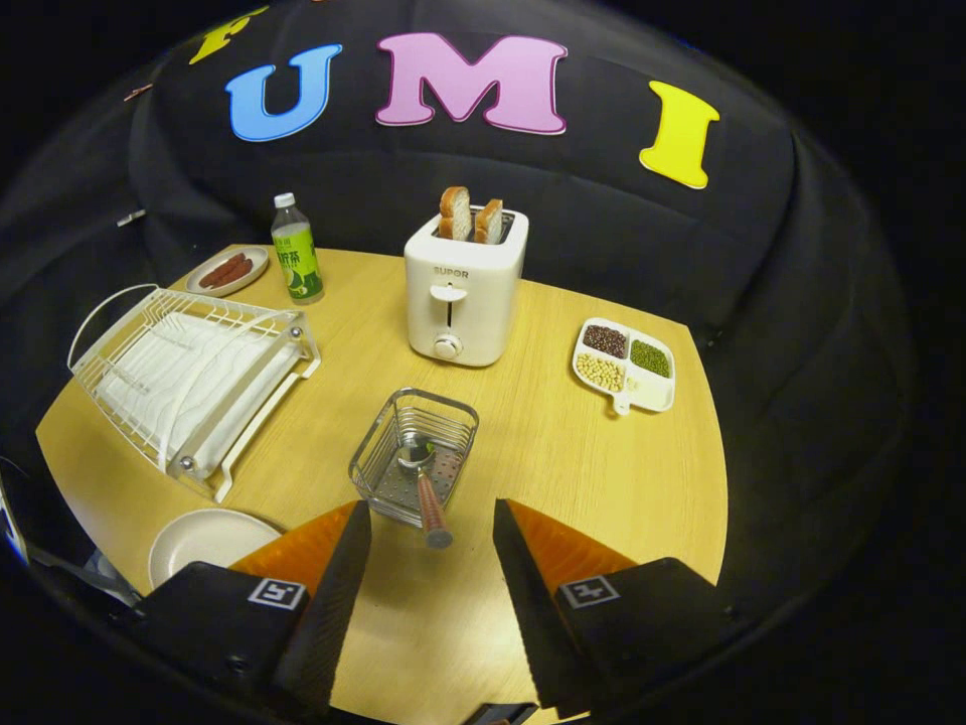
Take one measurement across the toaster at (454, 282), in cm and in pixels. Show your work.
Actual span ≈ 11.4 cm
Endpoints: (406, 274), (514, 292)
Span in pixels = √((514 − 406)² + (292 − 274)²) = 109 px
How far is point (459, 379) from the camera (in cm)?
38.6
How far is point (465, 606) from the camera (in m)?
0.205
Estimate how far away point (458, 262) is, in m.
0.298
